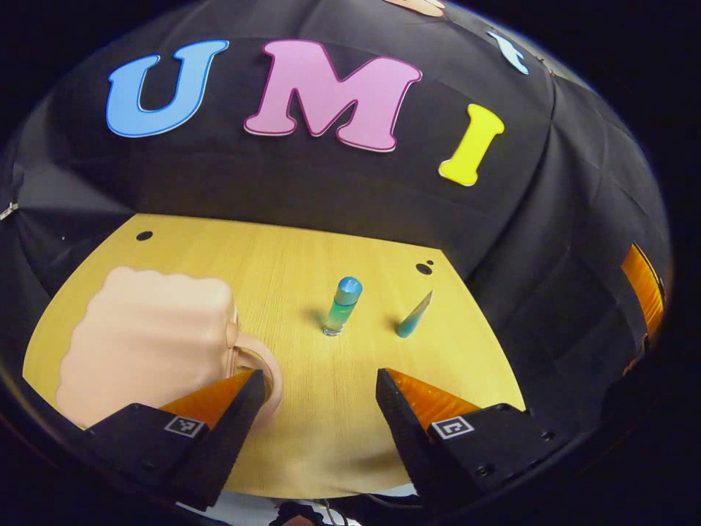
Query: camera to the surface at [190, 426] distance pls
[1] 11.1 centimetres [2] 2.4 centimetres [3] 1.1 centimetres [4] 5.2 centimetres
Result: [4] 5.2 centimetres
Query: What's the camera's distance to the surface at [363, 212]?
[1] 153.6 centimetres [2] 43.4 centimetres [3] 66.1 centimetres [4] 100.8 centimetres
Result: [3] 66.1 centimetres
Query: I need to know which of the surface at [307, 204] and the surface at [316, 443] is farther from the camera.
[1] the surface at [316, 443] [2] the surface at [307, 204]
Result: [2] the surface at [307, 204]
